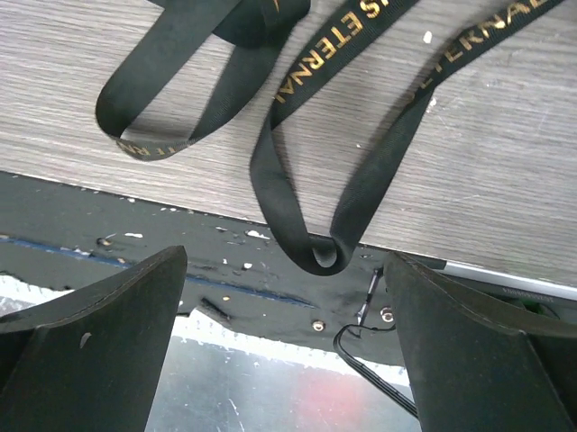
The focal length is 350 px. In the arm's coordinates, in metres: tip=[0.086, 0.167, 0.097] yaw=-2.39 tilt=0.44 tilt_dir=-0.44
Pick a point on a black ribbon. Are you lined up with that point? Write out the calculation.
Black ribbon: at (315, 49)
Going straight down, the gripper lands at: (308, 184)
Gap right in the image ≈ 0.003 m
Gap up in the image ≈ 0.078 m
Image right, in the arm's axes = (cos(yaw), sin(yaw)) = (cos(-2.39), sin(-2.39)) = (-0.731, -0.683)
Image up, in the arm's axes = (-sin(yaw), cos(yaw)) = (0.683, -0.731)
Move = gap right × image right + gap up × image up = 0.003 × (-0.731, -0.683) + 0.078 × (0.683, -0.731) = (0.051, -0.059) m
Goal = tip + move = (0.086, 0.167) + (0.051, -0.059) = (0.137, 0.108) m
Length of the move = √(0.051² + (-0.059)²) = 0.078 m
Lined up (within 0.02 m)? 0.078 ≥ 0.02, so no
